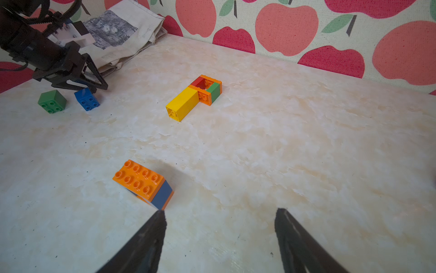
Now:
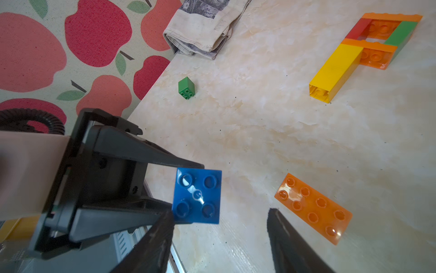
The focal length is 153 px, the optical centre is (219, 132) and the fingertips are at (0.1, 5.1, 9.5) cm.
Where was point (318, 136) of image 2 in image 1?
[169, 142]
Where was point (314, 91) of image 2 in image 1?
[171, 112]
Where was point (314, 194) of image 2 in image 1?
[143, 169]
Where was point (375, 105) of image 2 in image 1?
[203, 124]
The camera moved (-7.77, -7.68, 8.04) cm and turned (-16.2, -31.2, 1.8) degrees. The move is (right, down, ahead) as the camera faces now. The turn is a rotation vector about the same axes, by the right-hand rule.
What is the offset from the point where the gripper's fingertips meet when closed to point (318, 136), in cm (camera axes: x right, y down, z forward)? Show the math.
Match in image 1: (169, 142)
Lens distortion: small
With the camera's turn undone = (169, 142) rotated by (16.2, 31.2, -1.8) degrees = (255, 98)
Disparity in x = 255 - 318 = -63 px
Pixels from centre = 255 - 219 = 36 px
Depth = (focal length × move right - pixels from centre × move ahead) / disparity = (153 × (-7.77) - 36 × 8.04) / (-63) = (-1188.81 - 289.44) / (-63) = -1478.25 / (-63) = 23.5 cm
Right of the camera = (x - centre x) × depth / focal length = (318 - 219) × 23.5 / 153 = 15.2 cm
Down from the camera = (y - centre y) × depth / focal length = (136 - 132) × 23.5 / 153 = 0.6 cm
From the fingertips = (right, down, depth) - fingertips = (15.2, 0.6, 23.5) - (0.1, 5.1, 9.5) = (15.1, -4.5, 14.0) cm
If I closed now, would that point be between the fingertips? no
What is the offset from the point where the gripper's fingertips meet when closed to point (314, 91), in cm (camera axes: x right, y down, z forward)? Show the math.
Match in image 1: (171, 112)
Lens distortion: small
With the camera's turn undone = (171, 112) rotated by (16.2, 31.2, -1.8) degrees = (255, 65)
Disparity in x = 255 - 314 = -59 px
Pixels from centre = 255 - 219 = 36 px
Depth = (focal length × move right - pixels from centre × move ahead) / disparity = (153 × (-7.77) - 36 × 8.04) / (-59) = (-1188.81 - 289.44) / (-59) = -1478.25 / (-59) = 25.1 cm
Right of the camera ≈ 15.7 cm
Down from the camera ≈ -6.2 cm
From the fingertips = (right, down, depth) - fingertips = (15.7, -6.2, 25.1) - (0.1, 5.1, 9.5) = (15.6, -11.3, 15.6) cm
If I closed now, would that point be between the fingertips? no
